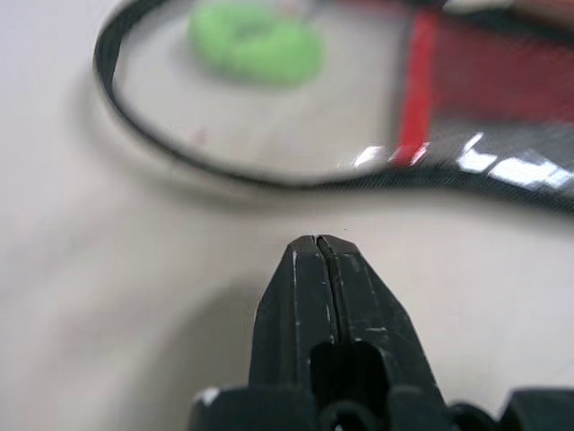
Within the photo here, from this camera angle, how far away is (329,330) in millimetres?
61

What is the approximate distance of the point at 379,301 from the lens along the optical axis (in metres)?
0.067

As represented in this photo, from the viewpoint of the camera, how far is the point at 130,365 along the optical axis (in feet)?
0.305

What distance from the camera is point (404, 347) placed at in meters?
0.060

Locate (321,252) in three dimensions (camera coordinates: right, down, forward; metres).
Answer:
(0.008, 0.008, 0.080)

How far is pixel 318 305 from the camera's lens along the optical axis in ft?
0.213

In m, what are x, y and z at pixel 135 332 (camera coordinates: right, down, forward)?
(-0.042, 0.032, 0.097)

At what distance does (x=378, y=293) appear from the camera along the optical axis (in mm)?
69

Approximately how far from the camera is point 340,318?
0.064 meters

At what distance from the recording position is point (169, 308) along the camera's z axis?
0.328ft

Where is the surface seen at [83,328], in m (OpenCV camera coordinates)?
(-0.057, 0.031, 0.098)

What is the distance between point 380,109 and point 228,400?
0.127 meters

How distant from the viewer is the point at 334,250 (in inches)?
3.14
